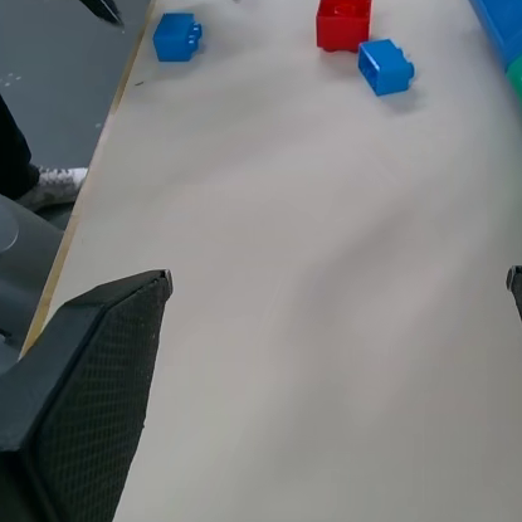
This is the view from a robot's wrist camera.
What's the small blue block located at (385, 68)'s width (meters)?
0.029m

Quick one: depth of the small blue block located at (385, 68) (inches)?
10.6in

